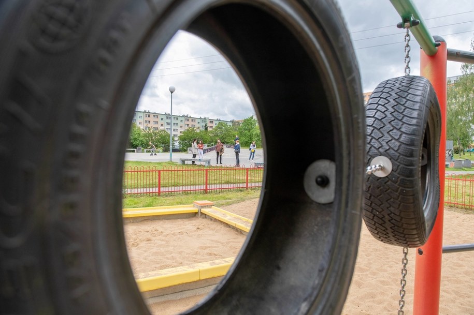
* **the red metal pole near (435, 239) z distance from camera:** 185 centimetres.
